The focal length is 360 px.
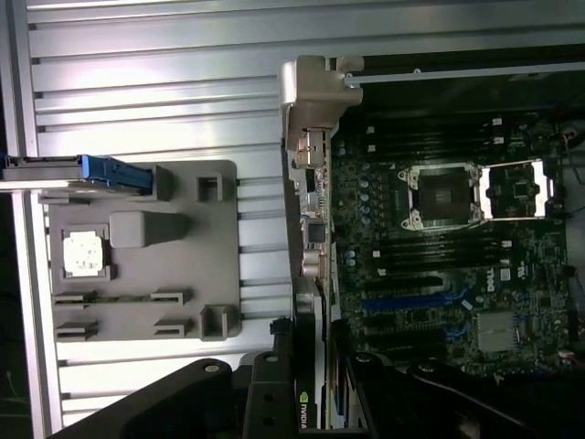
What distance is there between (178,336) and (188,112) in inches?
10.08

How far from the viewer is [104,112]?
0.42 meters

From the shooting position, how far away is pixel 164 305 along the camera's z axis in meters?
0.42

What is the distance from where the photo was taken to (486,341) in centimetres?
40.5

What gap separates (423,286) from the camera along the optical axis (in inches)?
16.06

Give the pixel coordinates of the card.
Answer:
[304,406]

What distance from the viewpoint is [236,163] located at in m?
0.42

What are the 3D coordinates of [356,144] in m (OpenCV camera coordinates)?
(0.072, -0.089, 0.403)

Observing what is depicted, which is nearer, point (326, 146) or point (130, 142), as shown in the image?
point (326, 146)

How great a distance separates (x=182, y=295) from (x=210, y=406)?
316 mm

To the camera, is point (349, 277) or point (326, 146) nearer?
point (326, 146)

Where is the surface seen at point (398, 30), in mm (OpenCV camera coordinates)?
(128, -230, 425)

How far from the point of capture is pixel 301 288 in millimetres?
150

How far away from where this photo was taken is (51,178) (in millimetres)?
267

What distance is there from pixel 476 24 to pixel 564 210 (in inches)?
9.62

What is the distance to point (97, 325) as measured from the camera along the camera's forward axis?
41.8cm

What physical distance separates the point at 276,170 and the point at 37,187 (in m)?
0.23
